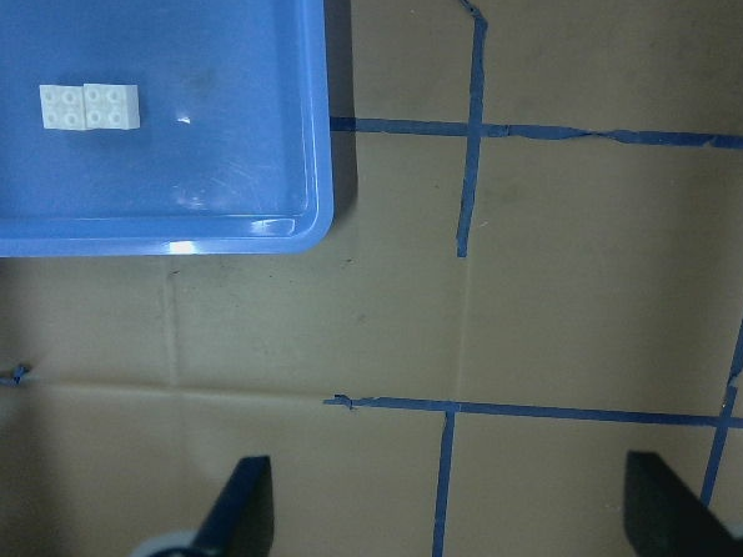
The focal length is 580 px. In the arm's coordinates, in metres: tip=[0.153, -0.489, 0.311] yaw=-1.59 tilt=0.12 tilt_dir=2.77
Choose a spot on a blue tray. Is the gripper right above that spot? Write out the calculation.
Blue tray: at (222, 170)
Where the gripper would land: (433, 240)
Offset right in the picture ≈ -0.167 m
Offset up in the picture ≈ 0.061 m
Picture right, in the arm's axes = (cos(yaw), sin(yaw)) = (cos(-1.59), sin(-1.59)) = (-0.019, -1.000)
Picture up, in the arm's axes = (-sin(yaw), cos(yaw)) = (1.000, -0.019)
Move = offset right × picture right + offset up × picture up = -0.167 × (-0.019, -1.000) + 0.061 × (1.000, -0.019) = (0.064, 0.166) m
New position = tip + move = (0.153, -0.489) + (0.064, 0.166) = (0.217, -0.323) m
Length of the move = √(0.064² + 0.166²) = 0.178 m
Lined up (within 0.02 m)? 0.178 ≥ 0.02, so no
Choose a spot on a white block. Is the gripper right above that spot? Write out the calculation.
White block: at (63, 101)
Where the gripper would land: (433, 240)
Offset right in the picture ≈ -0.275 m
Offset up in the picture ≈ 0.116 m
Picture right, in the arm's axes = (cos(yaw), sin(yaw)) = (cos(-1.59), sin(-1.59)) = (-0.019, -1.000)
Picture up, in the arm's axes = (-sin(yaw), cos(yaw)) = (1.000, -0.019)
Move = offset right × picture right + offset up × picture up = -0.275 × (-0.019, -1.000) + 0.116 × (1.000, -0.019) = (0.121, 0.273) m
New position = tip + move = (0.153, -0.489) + (0.121, 0.273) = (0.274, -0.216) m
Length of the move = √(0.121² + 0.273²) = 0.299 m
Lined up (within 0.02 m)? 0.299 ≥ 0.02, so no
